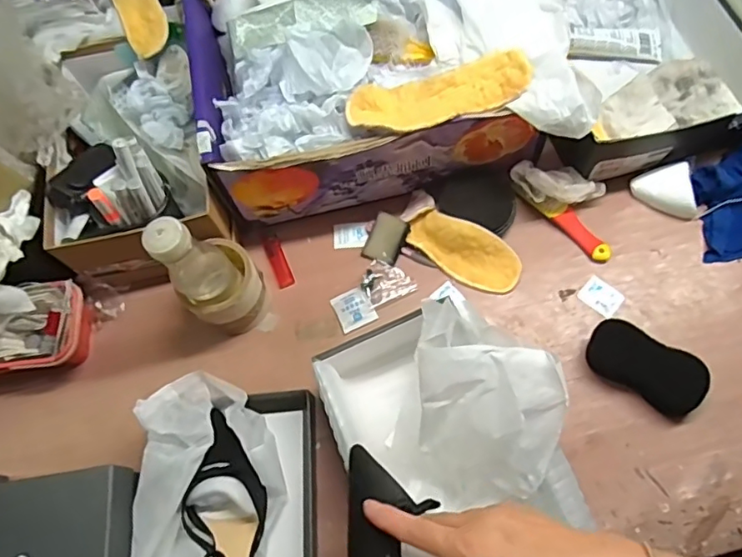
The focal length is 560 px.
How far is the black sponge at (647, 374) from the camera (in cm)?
63.7
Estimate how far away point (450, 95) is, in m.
0.613
